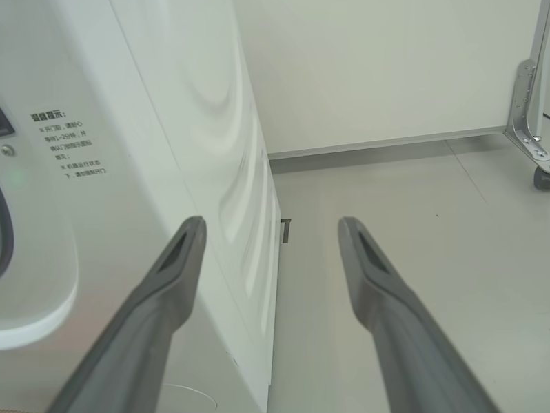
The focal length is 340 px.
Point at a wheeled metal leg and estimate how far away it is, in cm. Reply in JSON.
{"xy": [548, 173], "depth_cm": 70.8}
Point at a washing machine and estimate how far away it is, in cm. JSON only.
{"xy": [40, 121], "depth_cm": 20.4}
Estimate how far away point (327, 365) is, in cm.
55.0
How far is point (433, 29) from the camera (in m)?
0.714
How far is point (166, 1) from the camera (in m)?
0.294
